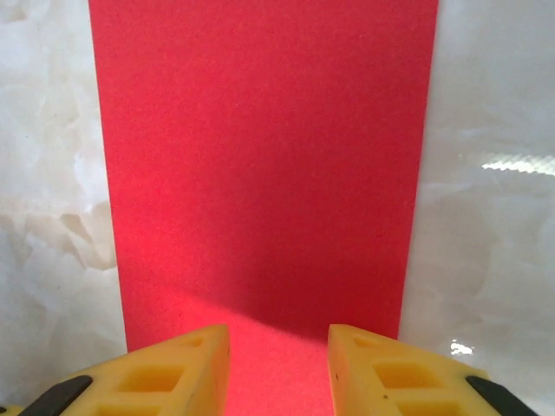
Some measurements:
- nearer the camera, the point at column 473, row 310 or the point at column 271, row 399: the point at column 473, row 310
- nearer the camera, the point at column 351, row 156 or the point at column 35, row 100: the point at column 351, row 156
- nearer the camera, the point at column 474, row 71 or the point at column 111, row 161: the point at column 474, row 71
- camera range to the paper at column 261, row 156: 0.094 m
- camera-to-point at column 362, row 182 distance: 0.087 m
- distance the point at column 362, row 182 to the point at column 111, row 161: 0.079 m
